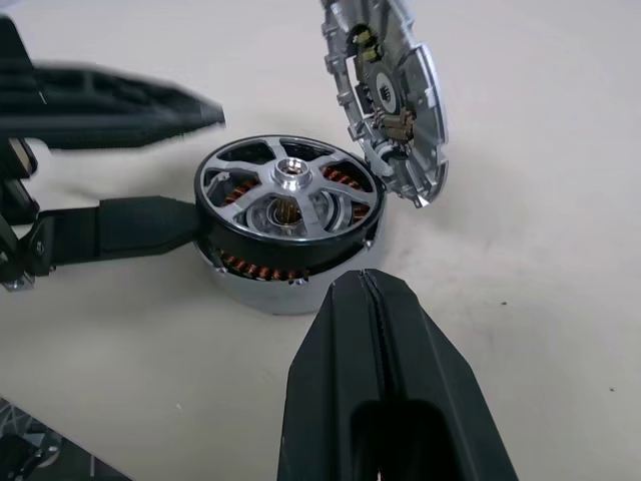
Measured point to point, the lid seen at (386, 94) and the copper-wound motor housing seen at (263, 277) are 3.6 in apart.
Measured point to point, the spoked rotor seen at (289, 205) and the surface at (80, 243) are 3.5 in apart.
Measured point to point, the surface at (360, 255) and the surface at (358, 121) are 2.6 in apart.
Measured point to point, the surface at (227, 304) and the surface at (368, 289) are 4.8 in apart.
